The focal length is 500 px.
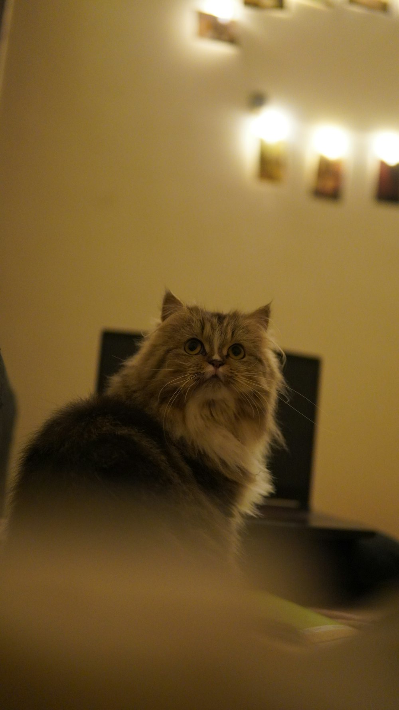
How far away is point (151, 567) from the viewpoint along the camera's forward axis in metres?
0.69

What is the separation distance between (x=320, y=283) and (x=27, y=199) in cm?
179

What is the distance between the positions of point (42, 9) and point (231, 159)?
1.31 metres

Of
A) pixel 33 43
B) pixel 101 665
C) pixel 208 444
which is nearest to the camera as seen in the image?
pixel 101 665

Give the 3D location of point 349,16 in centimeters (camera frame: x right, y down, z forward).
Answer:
(97, -219, 323)

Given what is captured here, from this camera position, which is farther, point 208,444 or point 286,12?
point 286,12

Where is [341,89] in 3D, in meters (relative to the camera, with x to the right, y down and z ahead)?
(0.91, -1.69, 3.20)

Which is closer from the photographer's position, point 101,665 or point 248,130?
point 101,665

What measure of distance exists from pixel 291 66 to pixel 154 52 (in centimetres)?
86

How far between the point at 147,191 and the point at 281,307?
104cm

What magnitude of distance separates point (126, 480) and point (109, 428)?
0.42 feet

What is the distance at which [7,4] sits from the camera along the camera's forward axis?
2605 millimetres

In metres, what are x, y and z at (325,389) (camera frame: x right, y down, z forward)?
(0.77, 0.21, 3.08)

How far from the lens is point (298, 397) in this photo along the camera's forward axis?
7.70 feet

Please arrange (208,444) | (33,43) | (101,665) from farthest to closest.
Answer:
(33,43), (208,444), (101,665)

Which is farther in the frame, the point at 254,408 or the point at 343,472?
the point at 343,472

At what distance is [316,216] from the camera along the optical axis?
3.15 meters

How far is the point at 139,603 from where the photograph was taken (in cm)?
59

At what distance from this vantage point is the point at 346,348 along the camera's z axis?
314 centimetres

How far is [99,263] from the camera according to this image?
9.29 feet

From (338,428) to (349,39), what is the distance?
248 centimetres

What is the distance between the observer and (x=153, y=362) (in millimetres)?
1298

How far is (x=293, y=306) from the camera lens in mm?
3074
